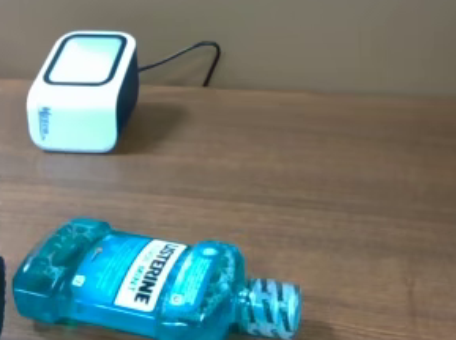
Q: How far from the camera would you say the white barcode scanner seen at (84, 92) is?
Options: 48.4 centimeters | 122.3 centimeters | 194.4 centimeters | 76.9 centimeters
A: 48.4 centimeters
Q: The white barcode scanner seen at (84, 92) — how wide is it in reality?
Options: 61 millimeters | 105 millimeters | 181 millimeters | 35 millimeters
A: 105 millimeters
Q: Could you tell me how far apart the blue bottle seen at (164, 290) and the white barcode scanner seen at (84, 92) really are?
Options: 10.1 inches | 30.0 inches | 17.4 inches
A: 10.1 inches
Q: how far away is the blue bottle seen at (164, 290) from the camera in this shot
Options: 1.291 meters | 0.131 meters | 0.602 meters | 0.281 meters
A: 0.281 meters
